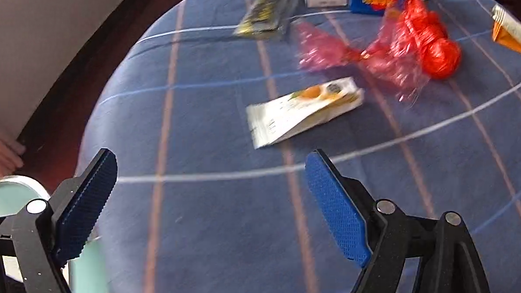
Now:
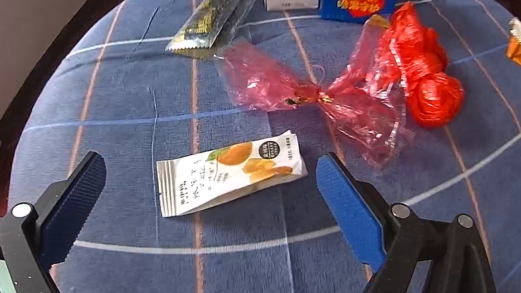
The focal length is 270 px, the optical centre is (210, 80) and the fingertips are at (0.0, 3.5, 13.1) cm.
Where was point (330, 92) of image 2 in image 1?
[368, 52]
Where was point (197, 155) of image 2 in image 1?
[280, 98]
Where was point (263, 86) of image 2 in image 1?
[321, 51]
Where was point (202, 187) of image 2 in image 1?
[288, 118]
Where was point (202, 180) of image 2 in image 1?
[287, 113]
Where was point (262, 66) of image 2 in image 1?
[319, 37]
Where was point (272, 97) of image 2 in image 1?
[328, 58]
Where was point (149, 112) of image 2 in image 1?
[229, 76]
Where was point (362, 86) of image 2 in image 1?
[388, 51]
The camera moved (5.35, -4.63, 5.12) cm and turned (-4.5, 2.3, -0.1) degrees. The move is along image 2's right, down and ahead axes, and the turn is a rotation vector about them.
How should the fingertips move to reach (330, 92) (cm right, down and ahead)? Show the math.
Same point in image 1: (368, 52)
Lens distortion: too large to triangulate
Depth: about 14.8 cm
Right of the camera: about 7.1 cm
Down from the camera: about 0.7 cm
Offset = (right, down, depth) - fingertips = (7.1, 0.7, 14.8) - (0.0, 3.5, 13.1) = (7.1, -2.8, 1.7) cm
Would closing now pinch that exact spot? no
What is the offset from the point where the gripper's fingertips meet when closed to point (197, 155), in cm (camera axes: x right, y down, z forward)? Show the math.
Same point in image 1: (280, 98)
Lens distortion: small
Corrected for the turn = (280, 98) rotated by (4.5, -2.3, 0.1) degrees = (268, 77)
Disparity in y = 77 - 155 = -78 px
Pixels from centre = 77 - 80 = -3 px
Depth = (focal length * move down - pixels from centre * move ahead) / disparity = (270 * (-4.63) - (-3) * 5.12) / (-78) = (-1250.1 - (-15.36)) / (-78) = -1234.74 / (-78) = 15.8 cm
Right of the camera = (x - centre x) * depth / focal length = (197 - 210) * 15.8 / 270 = -0.8 cm
Down from the camera = (y - centre y) * depth / focal length = (155 - 80) * 15.8 / 270 = 4.4 cm
Offset = (right, down, depth) - fingertips = (-0.8, 4.4, 15.8) - (0.0, 3.5, 13.1) = (-0.8, 0.9, 2.7) cm
Would closing now pinch that exact spot? no
